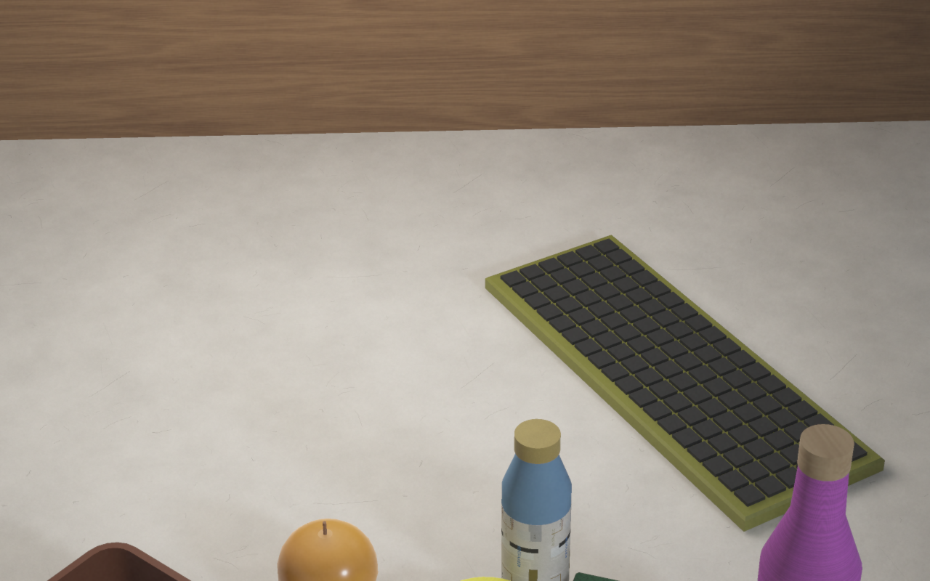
* **larger camera distance the keyboard at 673,375 or the bottle at 536,507:** The keyboard.
* **dist point 325,62 to the keyboard at 673,375:** 0.51 meters.
* **point 288,564/point 702,411 farther from lens:** Point 702,411.
* **distance point 702,411 to point 499,461:** 0.16 meters.
* **shallower of point 639,159 and point 499,461:** Point 499,461.
* **point 653,431/point 325,62 farther from lens:** Point 325,62.
* **the bottle at 536,507 to point 288,564 dist:** 0.17 meters.
* **point 724,553 distance to camera:** 1.30 meters.
